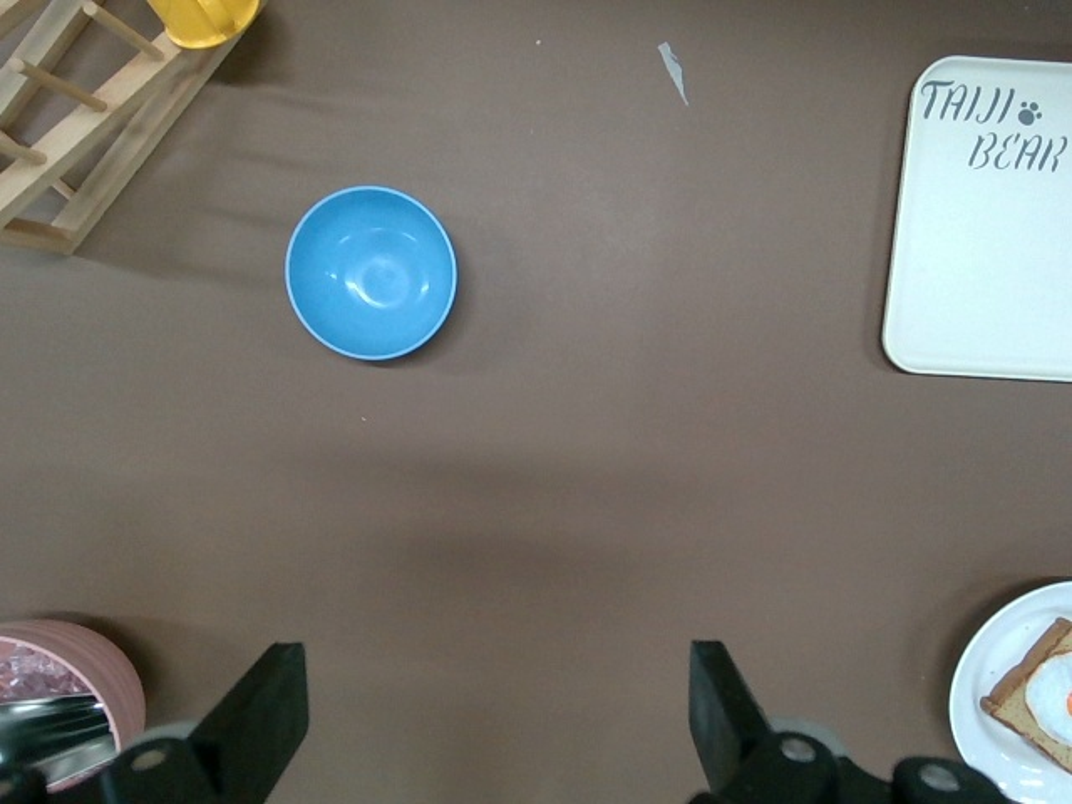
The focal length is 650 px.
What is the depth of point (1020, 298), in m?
0.563
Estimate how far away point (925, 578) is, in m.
0.598
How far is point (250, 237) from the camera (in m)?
0.551
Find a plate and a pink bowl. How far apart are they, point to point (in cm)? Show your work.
Plate: at (980, 288), depth ≈ 56.2 cm
Pink bowl: at (94, 660), depth ≈ 52.2 cm
Gap in the image plane ≈ 80.8 cm
Depth gap = 56.2 - 52.2 = 4.0 cm
Distance = sqrt(gap in the image plane^2 + depth gap^2) = sqrt(80.8^2 + 4.0^2) = 80.9 cm
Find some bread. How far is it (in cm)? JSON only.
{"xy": [1007, 704], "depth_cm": 57.6}
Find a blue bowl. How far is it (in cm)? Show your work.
Pixel: (371, 258)
Edge pixels: (371, 186), (371, 359)
Size in pixels = 359 - 186 = 173 px
Real size ≈ 13.6 cm
Depth = focal length * real size / size in pixels = 650 * 13.6 / 173 = 51.1 cm
